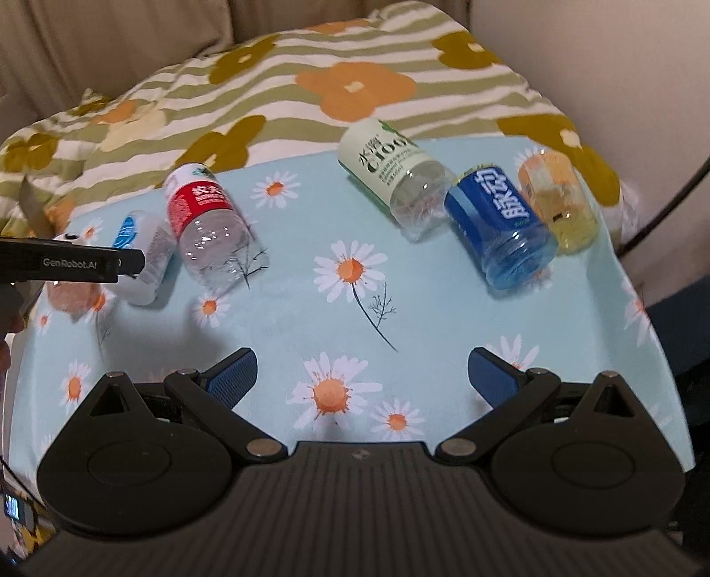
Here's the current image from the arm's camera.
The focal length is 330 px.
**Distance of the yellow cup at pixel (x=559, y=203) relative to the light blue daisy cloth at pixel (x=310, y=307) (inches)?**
8.6

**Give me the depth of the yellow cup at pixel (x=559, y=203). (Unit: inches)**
9.0

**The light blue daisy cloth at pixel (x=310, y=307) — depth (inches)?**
10.2

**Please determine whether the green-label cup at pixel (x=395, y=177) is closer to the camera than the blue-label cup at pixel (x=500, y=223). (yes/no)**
No

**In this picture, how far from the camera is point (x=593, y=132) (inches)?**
25.5

